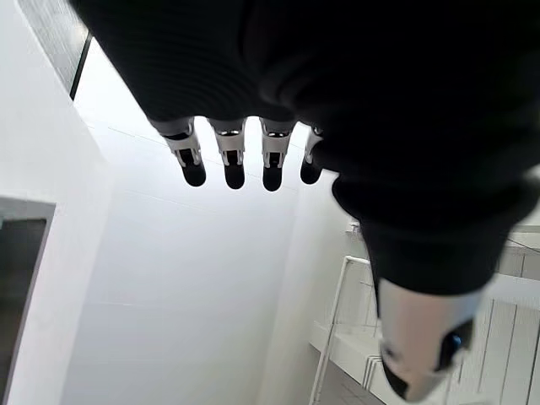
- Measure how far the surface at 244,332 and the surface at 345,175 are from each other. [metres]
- 1.41 metres
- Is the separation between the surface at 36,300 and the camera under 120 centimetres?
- yes
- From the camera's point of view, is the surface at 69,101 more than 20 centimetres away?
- yes
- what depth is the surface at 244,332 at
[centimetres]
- 134 centimetres
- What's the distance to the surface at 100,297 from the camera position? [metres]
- 1.11 metres
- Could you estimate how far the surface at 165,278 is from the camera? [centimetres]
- 120 centimetres
